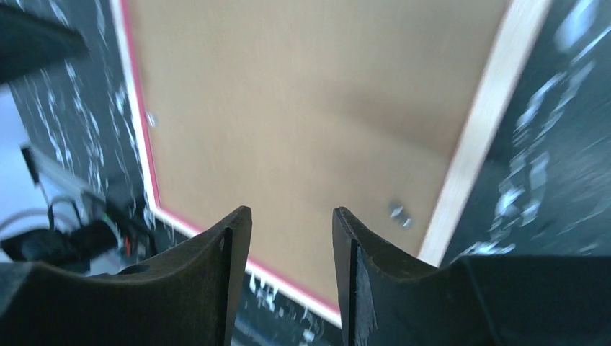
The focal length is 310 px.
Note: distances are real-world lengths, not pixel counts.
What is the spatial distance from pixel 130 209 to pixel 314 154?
1.237 feet

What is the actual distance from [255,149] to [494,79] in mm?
180

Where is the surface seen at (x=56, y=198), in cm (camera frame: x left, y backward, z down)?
(53.1, -65.7, 4.7)

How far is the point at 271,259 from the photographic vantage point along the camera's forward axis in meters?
0.319

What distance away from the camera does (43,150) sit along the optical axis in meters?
0.591

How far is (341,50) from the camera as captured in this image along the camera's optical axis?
0.197 m

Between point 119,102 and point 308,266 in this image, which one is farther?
point 119,102

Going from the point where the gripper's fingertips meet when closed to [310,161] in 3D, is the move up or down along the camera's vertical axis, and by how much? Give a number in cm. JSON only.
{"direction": "up", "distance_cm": 2.9}

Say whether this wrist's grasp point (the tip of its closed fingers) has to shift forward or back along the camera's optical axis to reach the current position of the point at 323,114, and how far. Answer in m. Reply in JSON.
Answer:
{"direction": "forward", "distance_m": 0.071}

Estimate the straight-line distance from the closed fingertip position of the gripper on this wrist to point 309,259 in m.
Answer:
0.150

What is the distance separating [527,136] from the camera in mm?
171

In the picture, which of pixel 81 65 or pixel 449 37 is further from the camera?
pixel 81 65

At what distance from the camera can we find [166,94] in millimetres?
307

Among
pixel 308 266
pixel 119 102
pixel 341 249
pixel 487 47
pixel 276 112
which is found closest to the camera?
pixel 341 249

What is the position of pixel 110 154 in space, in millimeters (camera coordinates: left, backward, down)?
(282, -447, -31)

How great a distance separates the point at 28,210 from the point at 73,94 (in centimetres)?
42.8

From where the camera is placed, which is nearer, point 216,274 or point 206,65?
point 216,274

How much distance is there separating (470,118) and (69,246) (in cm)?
53.8

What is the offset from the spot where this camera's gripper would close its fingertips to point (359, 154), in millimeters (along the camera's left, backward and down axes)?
(-45, -68, -33)

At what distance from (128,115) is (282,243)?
0.252 meters

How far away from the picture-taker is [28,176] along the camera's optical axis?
2.171 feet

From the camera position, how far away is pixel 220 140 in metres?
0.289

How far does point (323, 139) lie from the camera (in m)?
0.228

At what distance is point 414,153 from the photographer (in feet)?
0.644

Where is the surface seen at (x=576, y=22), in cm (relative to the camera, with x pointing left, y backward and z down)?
(-12.6, -14.4, -7.1)

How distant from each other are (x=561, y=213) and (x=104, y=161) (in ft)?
1.764

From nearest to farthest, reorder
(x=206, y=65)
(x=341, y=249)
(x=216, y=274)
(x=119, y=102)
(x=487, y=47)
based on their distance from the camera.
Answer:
1. (x=216, y=274)
2. (x=341, y=249)
3. (x=487, y=47)
4. (x=206, y=65)
5. (x=119, y=102)
